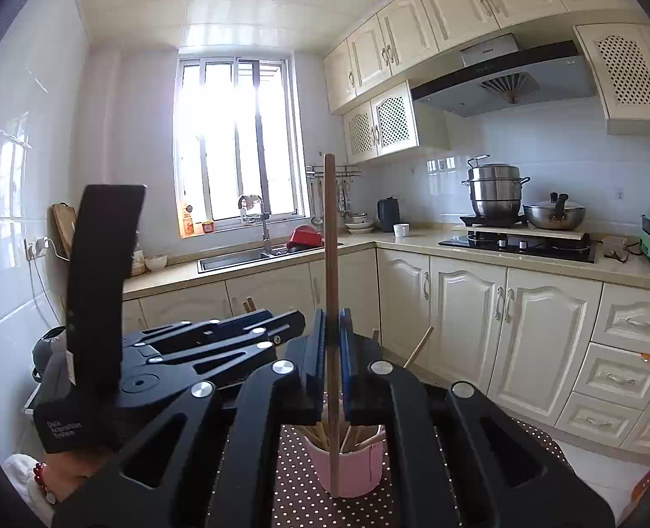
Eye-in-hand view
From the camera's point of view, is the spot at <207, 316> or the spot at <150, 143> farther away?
The spot at <150, 143>.

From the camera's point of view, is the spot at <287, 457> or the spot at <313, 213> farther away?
The spot at <313, 213>.

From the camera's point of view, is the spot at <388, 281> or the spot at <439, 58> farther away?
The spot at <388, 281>.

